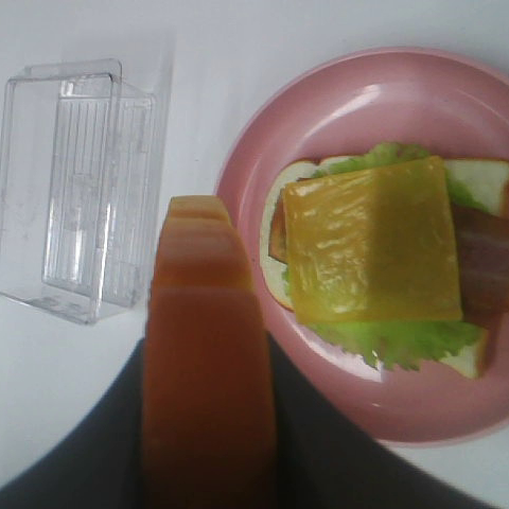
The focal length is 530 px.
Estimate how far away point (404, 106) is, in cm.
30.2
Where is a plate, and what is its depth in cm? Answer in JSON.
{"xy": [442, 101], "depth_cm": 28.9}
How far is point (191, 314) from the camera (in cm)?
8.8
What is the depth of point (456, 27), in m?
0.294
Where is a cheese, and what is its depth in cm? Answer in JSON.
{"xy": [371, 239], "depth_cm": 27.4}
